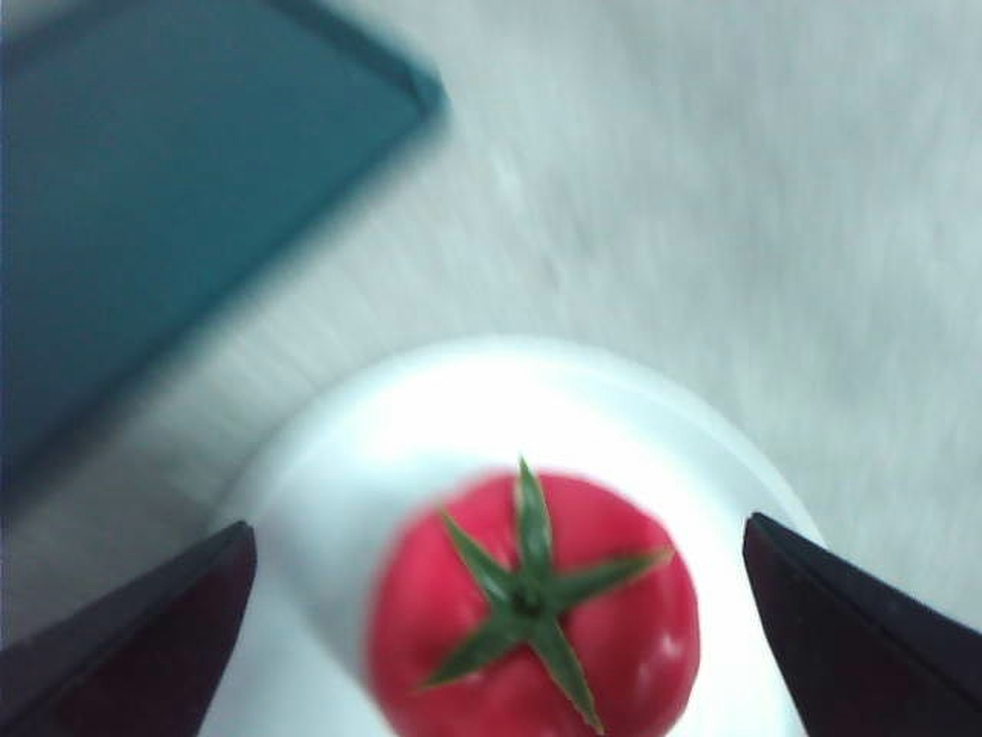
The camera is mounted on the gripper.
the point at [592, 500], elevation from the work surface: 62 mm
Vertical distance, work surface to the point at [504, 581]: 66 mm
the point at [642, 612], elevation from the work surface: 68 mm
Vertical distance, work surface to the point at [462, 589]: 62 mm
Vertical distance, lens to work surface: 220 mm
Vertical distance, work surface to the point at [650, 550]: 67 mm
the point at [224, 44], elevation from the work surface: 0 mm
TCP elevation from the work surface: 99 mm
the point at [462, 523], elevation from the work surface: 63 mm
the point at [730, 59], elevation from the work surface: 0 mm
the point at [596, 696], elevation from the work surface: 65 mm
